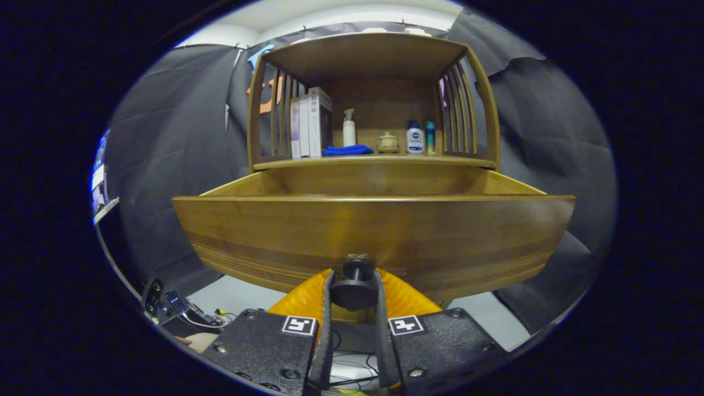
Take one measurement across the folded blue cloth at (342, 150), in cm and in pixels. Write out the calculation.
Real size ≈ 16.3 cm
Edges: (322, 151), (372, 149)
Apparent size = √((372 − 322)² + (151 − 149)²) = 50 px
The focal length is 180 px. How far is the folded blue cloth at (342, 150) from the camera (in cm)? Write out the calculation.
Depth = focal length × real size / apparent size = 180 × 16.3 / 50 = 58.7 cm
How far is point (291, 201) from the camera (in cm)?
14.7
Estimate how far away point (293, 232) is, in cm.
15.7
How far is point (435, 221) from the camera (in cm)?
13.9
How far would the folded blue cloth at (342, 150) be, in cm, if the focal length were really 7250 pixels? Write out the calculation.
Depth = focal length × real size / apparent size = 7250 × 16.3 / 50 = 2363.5 cm
